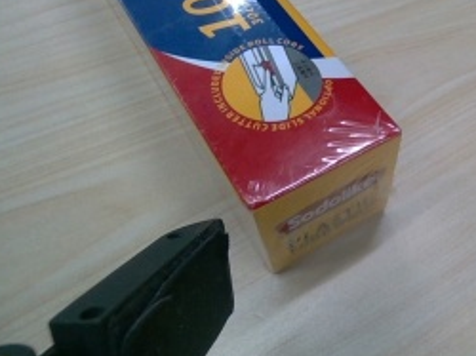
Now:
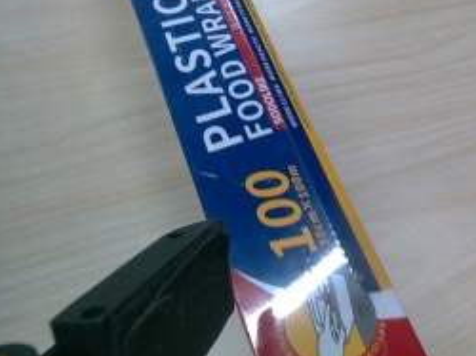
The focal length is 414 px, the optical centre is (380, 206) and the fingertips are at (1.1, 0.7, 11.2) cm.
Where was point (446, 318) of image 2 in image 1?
[420, 143]
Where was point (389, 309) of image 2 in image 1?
[335, 71]
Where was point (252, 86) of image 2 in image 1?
out of view
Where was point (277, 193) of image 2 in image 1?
out of view
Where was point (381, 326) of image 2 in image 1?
[328, 83]
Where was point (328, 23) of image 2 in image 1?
out of view
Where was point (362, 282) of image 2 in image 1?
[303, 50]
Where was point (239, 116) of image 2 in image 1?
out of view
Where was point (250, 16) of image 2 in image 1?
out of view
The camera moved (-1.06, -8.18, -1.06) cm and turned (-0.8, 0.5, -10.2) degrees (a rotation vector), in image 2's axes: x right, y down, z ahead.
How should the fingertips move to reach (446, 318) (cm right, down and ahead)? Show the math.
Match in image 1: (420, 143)
Lens distortion: small
With the camera's turn undone = (420, 143) rotated by (0.8, -0.5, 10.2) degrees = (428, 145)
Parallax in y = 145 - 318 = -173 px
Pixels from centre = 145 - 206 = -61 px
Depth = (focal length × move down - pixels from centre × move ahead) / parallax = (414 × (-8.18) - (-61) × (-1.06)) / (-173) = (-3386.52 - 64.66) / (-173) = -3451.18 / (-173) = 19.9 cm
Right of the camera = (x - centre x) × depth / focal length = (446 - 380) × 19.9 / 414 = 3.2 cm
Down from the camera = (y - centre y) × depth / focal length = (318 - 206) × 19.9 / 414 = 5.4 cm
From the fingertips = (right, down, depth) - fingertips = (3.2, 5.4, 19.9) - (1.1, 0.7, 11.2) = (2.1, 4.7, 8.7) cm
Between the fingers? no
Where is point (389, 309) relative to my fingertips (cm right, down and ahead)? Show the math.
Match in image 1: (335, 71)
Lens distortion: small
With the camera's turn undone = (335, 71) rotated by (0.8, -0.5, 10.2) degrees = (356, 58)
Parallax in y = 58 - 309 = -251 px
Pixels from centre = 58 - 206 = -148 px
Depth = (focal length × move down - pixels from centre × move ahead) / parallax = (414 × (-8.18) - (-148) × (-1.06)) / (-251) = (-3386.52 - 156.88) / (-251) = -3543.4 / (-251) = 14.1 cm
Right of the camera = (x - centre x) × depth / focal length = (389 - 380) × 14.1 / 414 = 0.3 cm
Down from the camera = (y - centre y) × depth / focal length = (309 - 206) × 14.1 / 414 = 3.5 cm
From the fingertips = (right, down, depth) - fingertips = (0.3, 3.5, 14.1) - (1.1, 0.7, 11.2) = (-0.8, 2.8, 2.9) cm
Between the fingers? no
